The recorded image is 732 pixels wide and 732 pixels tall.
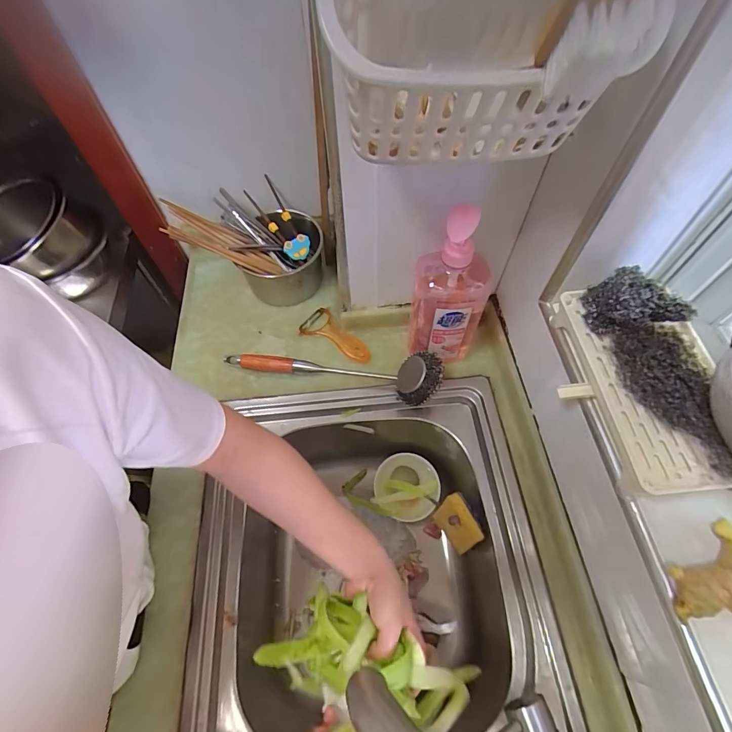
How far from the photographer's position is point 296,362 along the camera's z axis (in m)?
0.61

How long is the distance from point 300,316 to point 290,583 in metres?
0.45

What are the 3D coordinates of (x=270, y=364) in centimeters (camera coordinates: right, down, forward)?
(-14.9, -0.2, 61.4)

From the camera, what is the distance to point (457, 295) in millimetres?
477

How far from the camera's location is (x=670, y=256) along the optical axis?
1.385 ft

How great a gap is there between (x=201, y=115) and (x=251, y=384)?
0.45 meters

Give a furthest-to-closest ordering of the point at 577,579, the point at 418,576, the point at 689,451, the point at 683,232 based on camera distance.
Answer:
the point at 418,576 → the point at 577,579 → the point at 683,232 → the point at 689,451

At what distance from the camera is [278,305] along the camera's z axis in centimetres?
71.8

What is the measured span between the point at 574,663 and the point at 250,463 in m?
0.42

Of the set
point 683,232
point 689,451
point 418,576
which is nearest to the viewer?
point 689,451

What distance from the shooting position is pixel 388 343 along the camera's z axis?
650 mm

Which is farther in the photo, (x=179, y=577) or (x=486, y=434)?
(x=486, y=434)

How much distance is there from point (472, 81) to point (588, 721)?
0.59 metres

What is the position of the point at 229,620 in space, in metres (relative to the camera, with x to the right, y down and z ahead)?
(-0.170, 0.315, 0.486)

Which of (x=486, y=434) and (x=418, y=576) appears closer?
(x=486, y=434)

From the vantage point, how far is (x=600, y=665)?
420mm

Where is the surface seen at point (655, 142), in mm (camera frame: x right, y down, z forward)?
(229, -177, 310)

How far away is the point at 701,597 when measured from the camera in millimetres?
302

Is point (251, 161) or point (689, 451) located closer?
point (689, 451)

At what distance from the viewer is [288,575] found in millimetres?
662

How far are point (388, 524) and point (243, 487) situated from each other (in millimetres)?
384

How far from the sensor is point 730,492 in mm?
360

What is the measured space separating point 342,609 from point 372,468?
0.34 m
